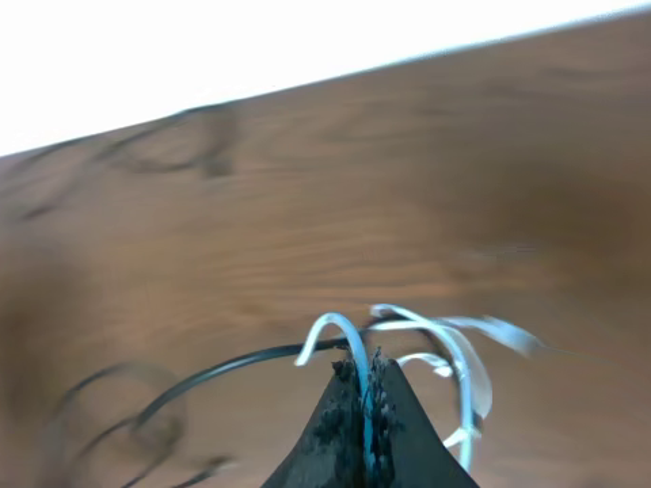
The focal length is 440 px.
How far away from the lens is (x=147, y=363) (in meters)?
0.55

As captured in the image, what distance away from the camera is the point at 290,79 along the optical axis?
64.8 cm

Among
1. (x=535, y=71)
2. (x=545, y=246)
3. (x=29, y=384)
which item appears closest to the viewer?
(x=545, y=246)

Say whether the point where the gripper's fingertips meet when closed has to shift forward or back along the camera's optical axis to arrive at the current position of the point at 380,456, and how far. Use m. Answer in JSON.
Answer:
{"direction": "back", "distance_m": 0.032}

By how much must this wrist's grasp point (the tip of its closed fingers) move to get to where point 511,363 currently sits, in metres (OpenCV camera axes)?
(0.181, 0.086, 0.334)

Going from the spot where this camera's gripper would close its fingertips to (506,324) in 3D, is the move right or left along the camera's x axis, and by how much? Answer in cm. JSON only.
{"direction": "right", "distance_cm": 18.2}

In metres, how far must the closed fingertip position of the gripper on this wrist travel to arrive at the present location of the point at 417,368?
0.38

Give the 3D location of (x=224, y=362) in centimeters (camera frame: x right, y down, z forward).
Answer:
(-11.6, 13.7, 51.9)

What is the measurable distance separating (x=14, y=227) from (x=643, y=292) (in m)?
0.85

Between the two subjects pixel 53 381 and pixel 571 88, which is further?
pixel 53 381

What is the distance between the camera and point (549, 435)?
1.298 feet

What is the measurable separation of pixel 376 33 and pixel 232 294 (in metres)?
0.39

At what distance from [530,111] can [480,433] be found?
38.3 centimetres

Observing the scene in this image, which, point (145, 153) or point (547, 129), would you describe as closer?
point (547, 129)

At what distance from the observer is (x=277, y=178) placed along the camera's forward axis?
23.72 inches

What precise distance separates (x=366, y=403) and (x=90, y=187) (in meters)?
0.73

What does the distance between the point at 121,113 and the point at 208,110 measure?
137 mm

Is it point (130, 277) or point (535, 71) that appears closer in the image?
point (535, 71)

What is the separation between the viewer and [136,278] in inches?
23.77

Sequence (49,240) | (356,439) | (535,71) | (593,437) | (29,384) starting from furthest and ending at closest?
(49,240) > (29,384) > (535,71) > (593,437) > (356,439)

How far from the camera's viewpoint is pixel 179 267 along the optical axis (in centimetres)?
59.0

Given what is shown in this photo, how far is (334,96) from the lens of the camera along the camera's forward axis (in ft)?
2.07

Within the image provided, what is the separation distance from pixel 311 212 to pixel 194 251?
164mm

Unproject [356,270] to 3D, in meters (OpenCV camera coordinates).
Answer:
(0.037, 0.031, 0.517)

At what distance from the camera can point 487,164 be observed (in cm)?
52.0

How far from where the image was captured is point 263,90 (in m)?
0.67

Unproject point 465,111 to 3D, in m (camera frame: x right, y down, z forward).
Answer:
(0.183, -0.172, 0.558)
